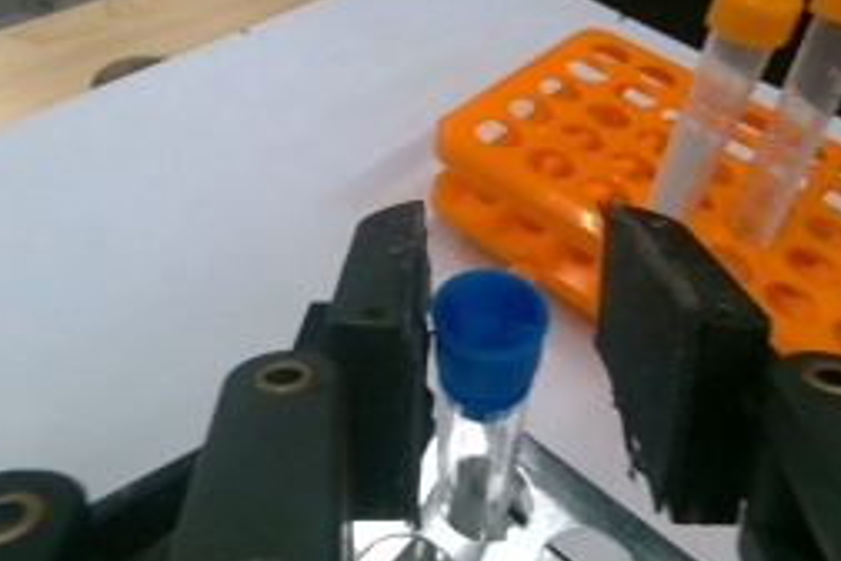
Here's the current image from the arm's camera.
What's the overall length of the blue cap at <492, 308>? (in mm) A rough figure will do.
18 millimetres.

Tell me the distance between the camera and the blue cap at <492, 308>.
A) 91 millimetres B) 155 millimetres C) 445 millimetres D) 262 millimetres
A) 91 millimetres

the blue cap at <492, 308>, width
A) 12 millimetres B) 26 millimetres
A) 12 millimetres

